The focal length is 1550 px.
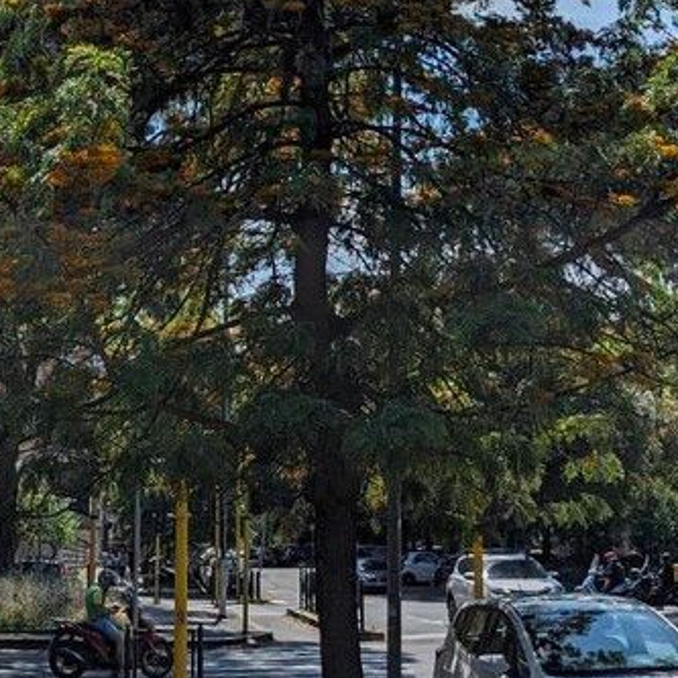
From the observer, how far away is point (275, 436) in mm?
10437

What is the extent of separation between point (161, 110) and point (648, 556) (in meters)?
43.1

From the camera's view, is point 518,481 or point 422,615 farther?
point 422,615

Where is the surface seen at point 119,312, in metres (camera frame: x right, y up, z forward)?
(-1.56, 0.19, 10.98)

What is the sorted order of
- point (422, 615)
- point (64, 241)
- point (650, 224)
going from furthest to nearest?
point (422, 615) → point (650, 224) → point (64, 241)

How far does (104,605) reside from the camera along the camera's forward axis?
74.2 ft

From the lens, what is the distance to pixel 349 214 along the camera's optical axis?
1159 centimetres

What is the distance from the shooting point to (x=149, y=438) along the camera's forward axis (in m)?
10.4

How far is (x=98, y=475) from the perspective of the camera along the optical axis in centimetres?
1091

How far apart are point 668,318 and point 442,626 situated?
23629mm

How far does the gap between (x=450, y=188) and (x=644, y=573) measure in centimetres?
3254

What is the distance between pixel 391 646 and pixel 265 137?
546 cm

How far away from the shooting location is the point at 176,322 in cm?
1256

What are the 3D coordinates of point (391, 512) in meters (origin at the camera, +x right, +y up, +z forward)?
(0.48, -1.58, 14.34)

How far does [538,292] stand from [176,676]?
9.68m

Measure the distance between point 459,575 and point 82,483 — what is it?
981 inches

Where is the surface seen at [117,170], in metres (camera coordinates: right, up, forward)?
(-1.39, 1.05, 9.60)

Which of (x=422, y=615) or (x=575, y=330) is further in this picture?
(x=422, y=615)

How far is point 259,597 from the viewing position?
45733 millimetres

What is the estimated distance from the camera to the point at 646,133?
10.6 meters

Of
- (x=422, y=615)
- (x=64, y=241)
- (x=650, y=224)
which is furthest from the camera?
(x=422, y=615)

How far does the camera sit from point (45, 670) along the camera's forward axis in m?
23.2

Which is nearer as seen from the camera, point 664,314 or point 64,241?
point 64,241
